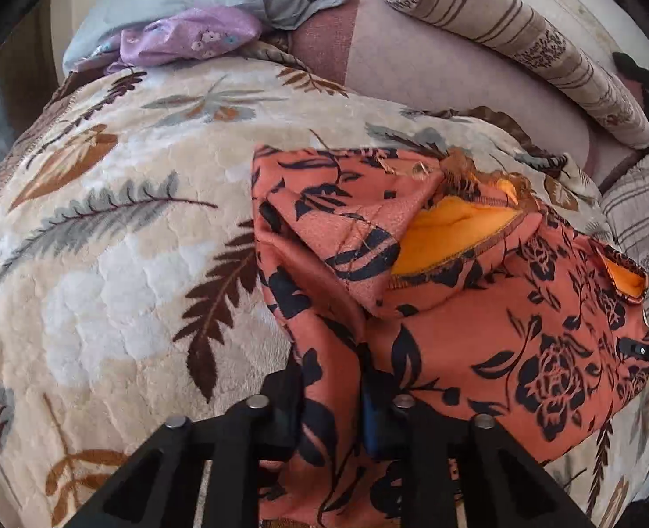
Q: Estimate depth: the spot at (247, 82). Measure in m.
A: Approximately 0.292 meters
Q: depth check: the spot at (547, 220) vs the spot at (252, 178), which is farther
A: The spot at (547, 220)
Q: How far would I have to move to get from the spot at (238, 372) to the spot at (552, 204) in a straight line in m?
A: Approximately 0.472 meters
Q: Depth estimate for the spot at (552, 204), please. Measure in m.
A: Approximately 0.308 meters
